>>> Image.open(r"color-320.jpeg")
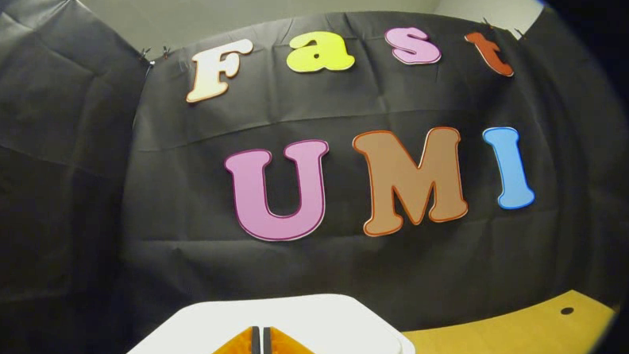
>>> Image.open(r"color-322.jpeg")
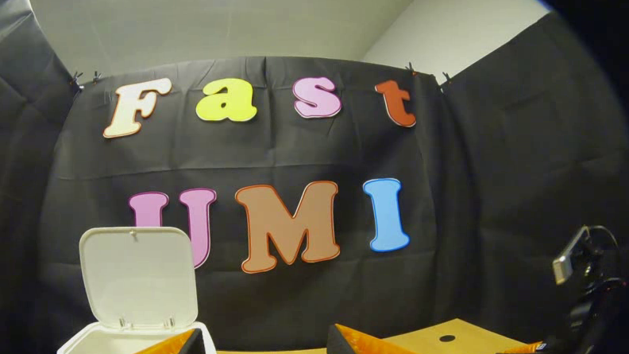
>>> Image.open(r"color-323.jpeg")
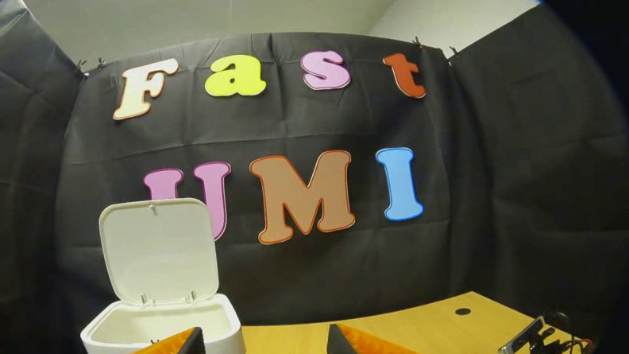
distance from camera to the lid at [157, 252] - 32.0 centimeters.
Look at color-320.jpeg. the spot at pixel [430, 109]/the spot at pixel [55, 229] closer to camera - The spot at pixel [55, 229].
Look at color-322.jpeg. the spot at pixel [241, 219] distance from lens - 73.5 centimeters.
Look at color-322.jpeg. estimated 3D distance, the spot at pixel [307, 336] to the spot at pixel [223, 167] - 70.6 centimeters.
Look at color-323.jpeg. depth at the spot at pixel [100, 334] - 16.7 centimeters.
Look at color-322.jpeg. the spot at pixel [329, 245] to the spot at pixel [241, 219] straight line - 29.3 centimeters.
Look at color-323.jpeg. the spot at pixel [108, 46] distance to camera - 137.0 centimeters.
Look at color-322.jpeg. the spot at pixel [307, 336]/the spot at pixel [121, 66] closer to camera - The spot at pixel [307, 336].
